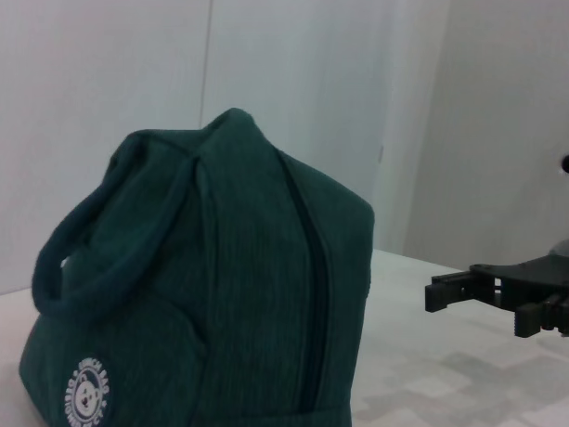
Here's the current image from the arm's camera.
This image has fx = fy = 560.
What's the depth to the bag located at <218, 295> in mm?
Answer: 276 mm
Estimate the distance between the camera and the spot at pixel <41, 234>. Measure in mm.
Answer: 558 mm
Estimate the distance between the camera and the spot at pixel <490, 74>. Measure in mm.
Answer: 1445 mm
